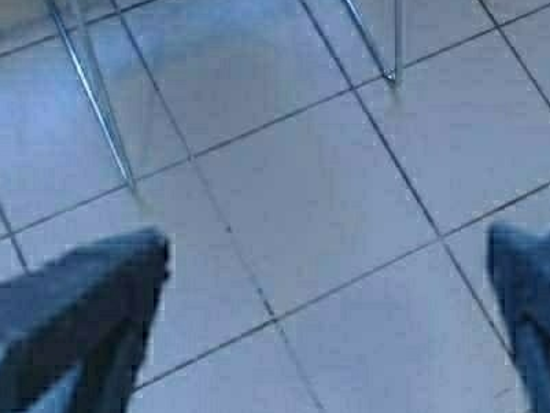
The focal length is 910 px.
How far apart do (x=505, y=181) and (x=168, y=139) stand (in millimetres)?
533

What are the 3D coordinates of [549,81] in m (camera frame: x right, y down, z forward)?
(0.455, -0.208, 1.489)

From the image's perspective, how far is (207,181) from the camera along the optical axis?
4.603 feet

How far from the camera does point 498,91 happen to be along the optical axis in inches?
58.23

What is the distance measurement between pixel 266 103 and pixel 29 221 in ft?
1.32

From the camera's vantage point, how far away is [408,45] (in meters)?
1.50

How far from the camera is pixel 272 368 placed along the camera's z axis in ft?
4.27

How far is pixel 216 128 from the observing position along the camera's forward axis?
4.705 ft

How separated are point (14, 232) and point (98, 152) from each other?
17.1 cm

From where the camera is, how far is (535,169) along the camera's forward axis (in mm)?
1431

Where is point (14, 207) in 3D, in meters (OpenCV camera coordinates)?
(-0.381, 0.002, 1.366)

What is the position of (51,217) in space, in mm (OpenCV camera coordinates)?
(-328, 16, 1367)

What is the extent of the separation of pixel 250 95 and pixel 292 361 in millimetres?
432

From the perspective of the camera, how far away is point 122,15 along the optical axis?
1484mm

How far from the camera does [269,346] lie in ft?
4.31

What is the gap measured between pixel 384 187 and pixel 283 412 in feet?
1.25

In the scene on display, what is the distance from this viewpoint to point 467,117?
57.46 inches

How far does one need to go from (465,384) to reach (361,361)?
0.513 ft
